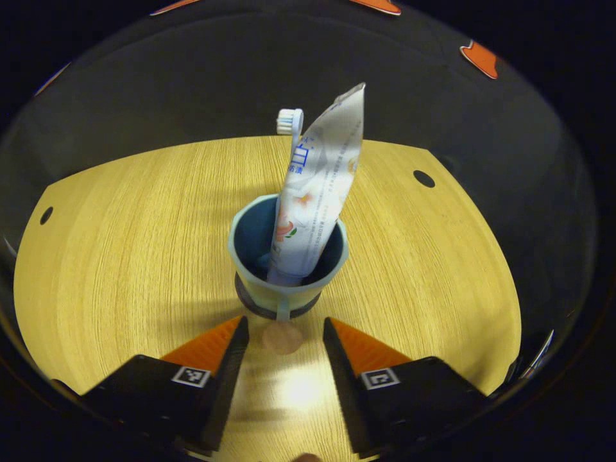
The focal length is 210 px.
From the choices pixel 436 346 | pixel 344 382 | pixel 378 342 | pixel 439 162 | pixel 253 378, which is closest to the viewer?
pixel 344 382

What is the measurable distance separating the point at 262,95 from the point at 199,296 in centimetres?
33.8

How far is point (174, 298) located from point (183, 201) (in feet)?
0.567

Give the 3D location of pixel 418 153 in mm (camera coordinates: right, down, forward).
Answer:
(312, -242, 476)

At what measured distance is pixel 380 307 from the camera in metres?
0.231

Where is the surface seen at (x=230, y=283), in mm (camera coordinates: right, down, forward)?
(-90, 71, 221)

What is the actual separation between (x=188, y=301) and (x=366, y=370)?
0.208 metres

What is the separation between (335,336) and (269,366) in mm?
116

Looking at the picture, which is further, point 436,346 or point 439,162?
point 439,162

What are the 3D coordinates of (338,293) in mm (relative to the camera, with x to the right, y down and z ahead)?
(38, 85, 235)

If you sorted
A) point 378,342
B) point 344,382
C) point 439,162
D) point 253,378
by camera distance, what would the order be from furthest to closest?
point 439,162
point 253,378
point 378,342
point 344,382

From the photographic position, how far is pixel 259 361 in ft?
0.569

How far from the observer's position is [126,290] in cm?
17.9

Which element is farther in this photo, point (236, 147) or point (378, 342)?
point (236, 147)

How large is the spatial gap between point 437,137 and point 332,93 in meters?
0.324

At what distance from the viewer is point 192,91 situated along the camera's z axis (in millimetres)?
203

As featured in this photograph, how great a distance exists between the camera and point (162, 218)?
25.3 centimetres

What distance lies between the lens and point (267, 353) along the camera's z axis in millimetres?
181

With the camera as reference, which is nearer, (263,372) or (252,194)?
(263,372)

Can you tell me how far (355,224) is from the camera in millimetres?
299

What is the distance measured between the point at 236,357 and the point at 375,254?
22.8 centimetres

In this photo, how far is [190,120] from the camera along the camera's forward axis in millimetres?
261

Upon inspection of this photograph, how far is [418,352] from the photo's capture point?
19.9 cm
